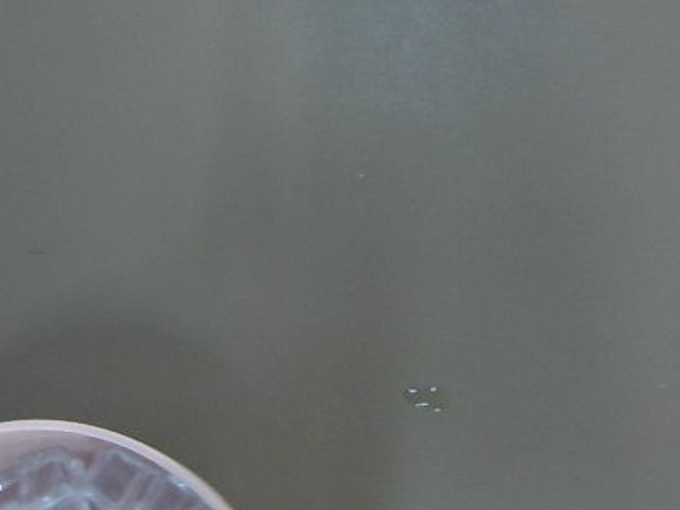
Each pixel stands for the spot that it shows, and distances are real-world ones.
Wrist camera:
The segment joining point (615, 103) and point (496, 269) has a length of 105 millimetres.
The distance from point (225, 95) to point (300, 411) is 171 millimetres.
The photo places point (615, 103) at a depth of 397 millimetres.
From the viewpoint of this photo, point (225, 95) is 409 millimetres away.
